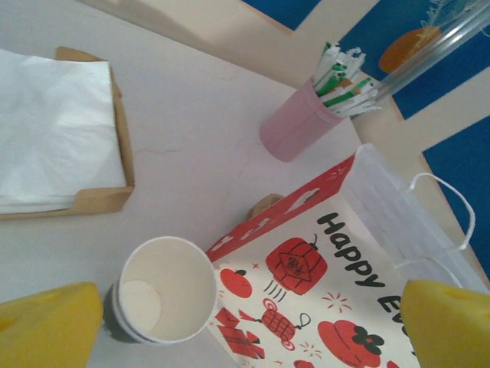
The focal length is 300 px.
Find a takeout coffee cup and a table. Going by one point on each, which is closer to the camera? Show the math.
Takeout coffee cup: at (167, 287), depth ≈ 33.1 cm
Table: at (199, 100), depth ≈ 58.4 cm
Depths: 33.1 < 58.4
Closer: takeout coffee cup
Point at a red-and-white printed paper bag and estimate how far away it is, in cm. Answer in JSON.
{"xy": [329, 284], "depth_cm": 24.0}
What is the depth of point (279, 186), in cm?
60.1
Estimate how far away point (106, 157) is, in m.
0.38
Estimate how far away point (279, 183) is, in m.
0.60
